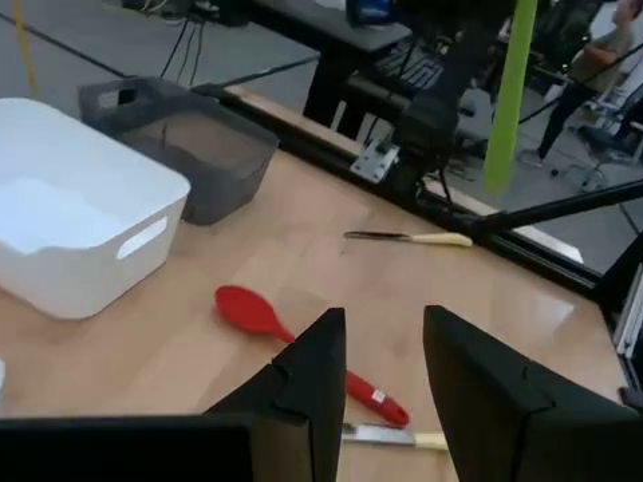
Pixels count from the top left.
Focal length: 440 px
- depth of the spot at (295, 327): 0.40m.
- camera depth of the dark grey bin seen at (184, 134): 0.60m.
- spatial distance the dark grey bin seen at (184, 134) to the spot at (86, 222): 0.23m.
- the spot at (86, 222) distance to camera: 0.42m.
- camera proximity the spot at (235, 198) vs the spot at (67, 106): The spot at (235, 198).
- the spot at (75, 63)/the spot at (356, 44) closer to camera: The spot at (356, 44).
